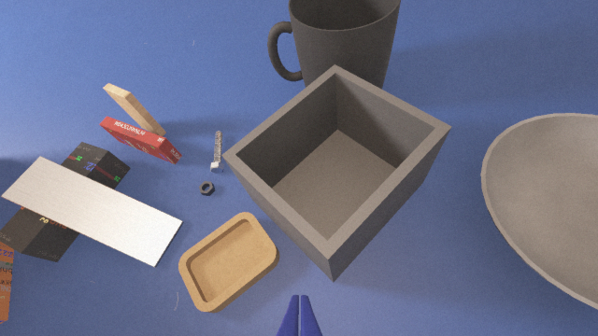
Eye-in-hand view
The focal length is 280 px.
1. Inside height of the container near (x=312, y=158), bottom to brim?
~7.3 centimetres
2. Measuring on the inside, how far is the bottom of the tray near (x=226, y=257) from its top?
~0.8 centimetres
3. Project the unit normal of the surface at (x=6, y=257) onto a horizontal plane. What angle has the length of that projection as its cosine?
~0°
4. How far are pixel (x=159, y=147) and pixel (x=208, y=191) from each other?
~6.7 centimetres
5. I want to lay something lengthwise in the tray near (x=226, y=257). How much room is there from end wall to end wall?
~6.1 centimetres
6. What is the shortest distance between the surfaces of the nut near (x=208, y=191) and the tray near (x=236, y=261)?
~4.3 centimetres
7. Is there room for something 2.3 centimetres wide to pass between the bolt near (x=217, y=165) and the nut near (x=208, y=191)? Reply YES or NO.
NO
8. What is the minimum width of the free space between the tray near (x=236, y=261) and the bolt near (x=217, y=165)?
~5.8 centimetres
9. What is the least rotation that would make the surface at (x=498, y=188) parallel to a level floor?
~42°
